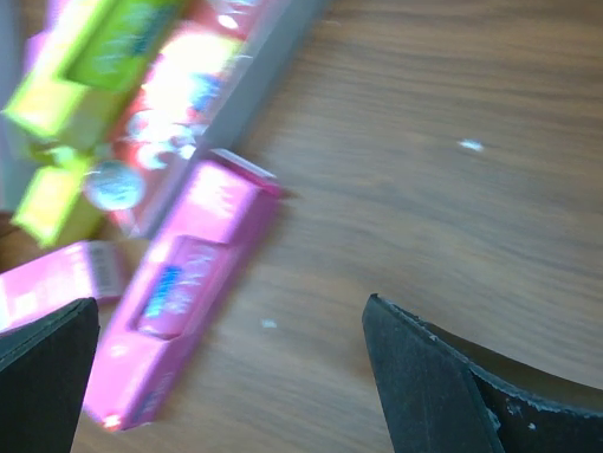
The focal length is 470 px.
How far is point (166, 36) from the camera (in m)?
0.258
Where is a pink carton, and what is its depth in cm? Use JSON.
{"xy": [222, 212], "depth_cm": 24.5}
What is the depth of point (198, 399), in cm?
27.8
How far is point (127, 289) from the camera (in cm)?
30.3
